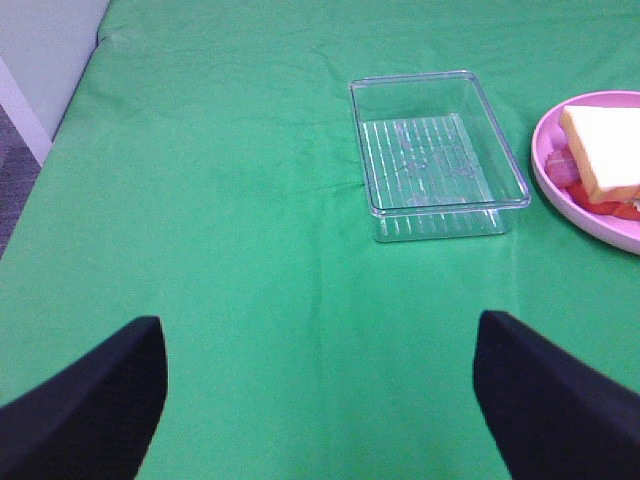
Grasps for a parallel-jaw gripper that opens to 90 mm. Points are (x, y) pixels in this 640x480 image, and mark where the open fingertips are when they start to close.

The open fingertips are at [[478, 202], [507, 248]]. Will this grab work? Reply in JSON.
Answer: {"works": true}

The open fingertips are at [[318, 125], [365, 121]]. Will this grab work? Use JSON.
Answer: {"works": false, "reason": "off_balance"}

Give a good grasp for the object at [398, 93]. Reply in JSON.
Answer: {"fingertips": [[338, 160], [378, 156]]}

